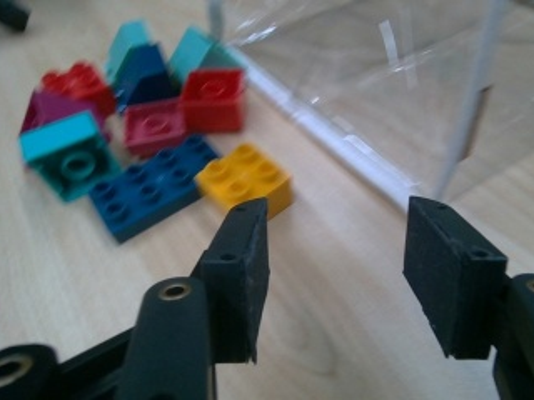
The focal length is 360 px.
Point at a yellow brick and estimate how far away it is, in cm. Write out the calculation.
Pixel: (244, 179)
Opposite edges: (218, 158), (279, 213)
Size in the image = √((279 − 218)² + (213 − 158)²) = 82 px
Actual size ≈ 3.7 cm
Depth = focal length × actual size ÷ size in the image = 360 × 3.7 ÷ 82 = 16.2 cm
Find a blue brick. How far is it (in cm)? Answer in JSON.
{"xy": [151, 189], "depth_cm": 17.2}
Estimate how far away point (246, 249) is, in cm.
7.5
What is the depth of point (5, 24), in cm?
27.7
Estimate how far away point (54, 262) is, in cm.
16.1
